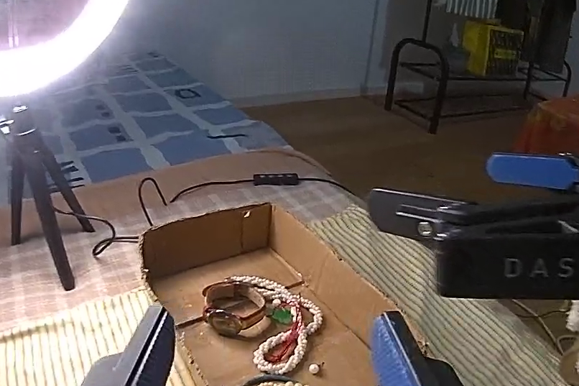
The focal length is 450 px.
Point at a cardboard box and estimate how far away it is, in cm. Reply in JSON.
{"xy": [194, 253], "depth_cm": 48.8}
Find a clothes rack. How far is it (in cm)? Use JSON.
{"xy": [445, 71], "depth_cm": 175.6}
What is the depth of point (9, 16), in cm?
34.9
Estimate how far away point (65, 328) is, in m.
0.40
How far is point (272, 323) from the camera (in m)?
0.43
